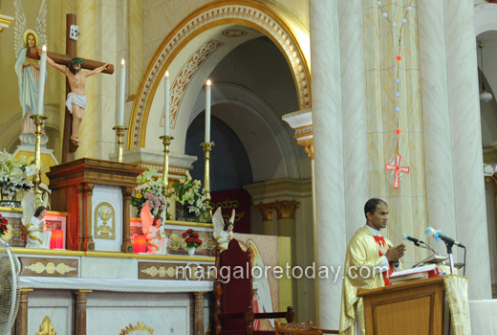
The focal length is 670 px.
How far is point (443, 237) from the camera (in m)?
4.039
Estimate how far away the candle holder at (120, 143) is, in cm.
641.0
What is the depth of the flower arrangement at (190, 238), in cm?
712.9
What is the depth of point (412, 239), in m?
4.246
